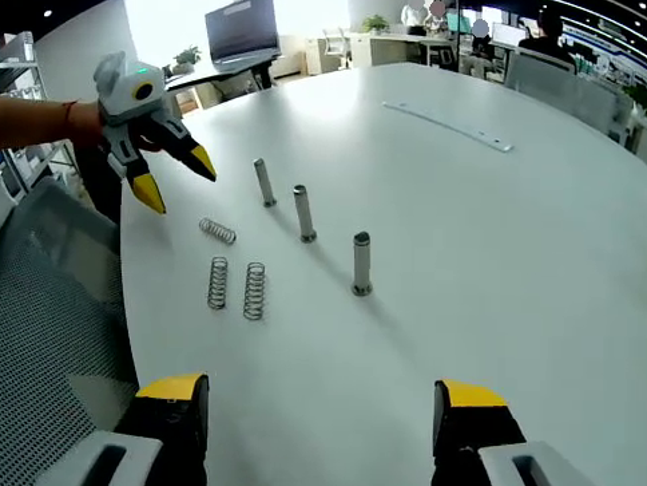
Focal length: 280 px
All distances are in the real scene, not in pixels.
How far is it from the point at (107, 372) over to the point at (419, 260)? around 12 inches
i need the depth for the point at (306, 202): around 10 inches
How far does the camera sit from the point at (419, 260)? around 10 inches
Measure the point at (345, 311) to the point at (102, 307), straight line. around 10 inches
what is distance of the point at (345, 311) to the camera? around 9 inches
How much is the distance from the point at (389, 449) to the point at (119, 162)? around 13 inches
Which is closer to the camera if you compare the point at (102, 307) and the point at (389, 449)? the point at (389, 449)
